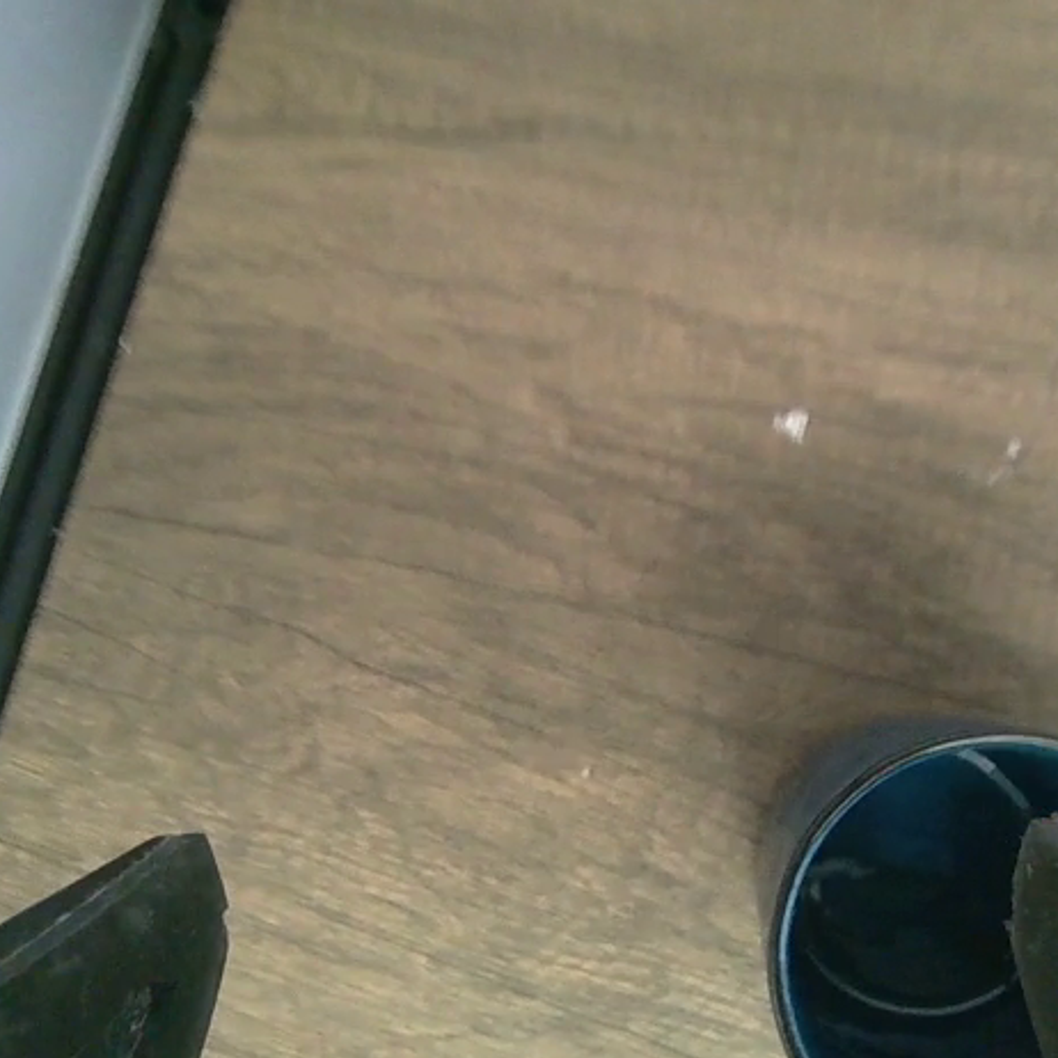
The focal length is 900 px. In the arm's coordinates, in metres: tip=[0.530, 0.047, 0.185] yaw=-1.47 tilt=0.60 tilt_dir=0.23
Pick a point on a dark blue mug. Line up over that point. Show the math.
Dark blue mug: at (889, 848)
Spot straight below the gripper: (668, 772)
Offset right in the picture ≈ 0.060 m
Offset up in the picture ≈ -0.021 m
Picture right, in the arm's axes = (cos(yaw), sin(yaw)) = (cos(-1.47), sin(-1.47)) = (0.101, -0.995)
Picture up, in the arm's axes = (-sin(yaw), cos(yaw)) = (0.995, 0.101)
Move = offset right · picture right + offset up · picture up = 0.060 · (0.101, -0.995) + (-0.021) · (0.995, 0.101) = (-0.015, -0.062) m
Goal = tip + move = (0.530, 0.047) + (-0.015, -0.062) = (0.515, -0.015) m
Length of the move = √((-0.015)² + (-0.062)²) = 0.064 m
Lined up before the move (within 0.02 m)? 0.064 ≥ 0.02, so no
